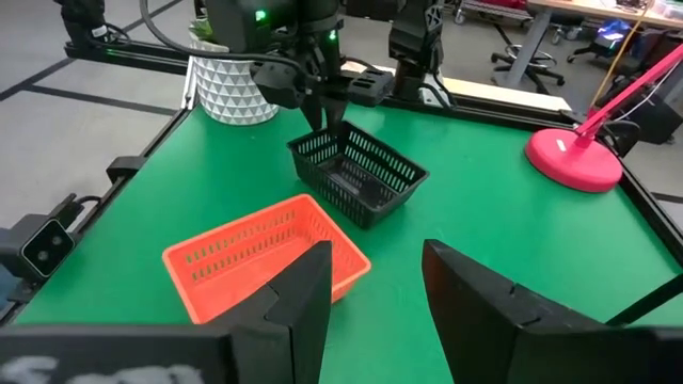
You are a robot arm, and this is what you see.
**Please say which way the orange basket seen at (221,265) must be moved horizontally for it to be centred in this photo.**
right

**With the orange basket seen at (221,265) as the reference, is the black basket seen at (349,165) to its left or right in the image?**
right

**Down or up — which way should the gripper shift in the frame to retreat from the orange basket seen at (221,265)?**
up

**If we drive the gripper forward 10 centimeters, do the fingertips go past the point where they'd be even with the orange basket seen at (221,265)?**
no

